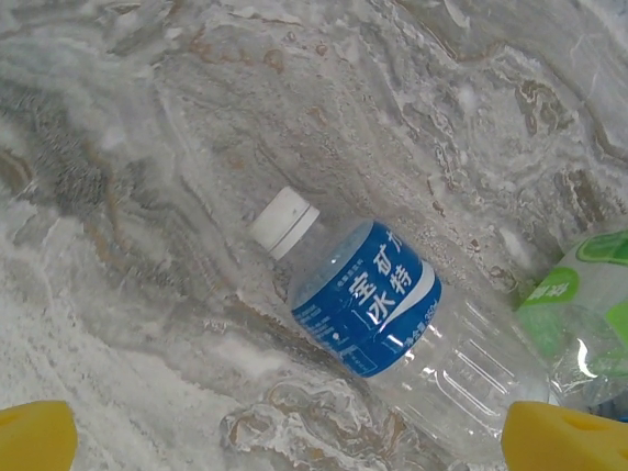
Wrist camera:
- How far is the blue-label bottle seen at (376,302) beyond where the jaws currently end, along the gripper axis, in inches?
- The blue-label bottle seen at (376,302): 3.6 inches.
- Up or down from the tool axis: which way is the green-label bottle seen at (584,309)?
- You'd move down.
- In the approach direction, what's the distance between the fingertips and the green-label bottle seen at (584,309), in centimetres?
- About 13.1 centimetres, forward only.
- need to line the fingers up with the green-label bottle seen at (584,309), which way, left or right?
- Right, as far as I can tell.
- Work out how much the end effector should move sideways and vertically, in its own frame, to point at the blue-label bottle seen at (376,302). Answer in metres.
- The gripper should go 0.038 metres right and 0.022 metres down.
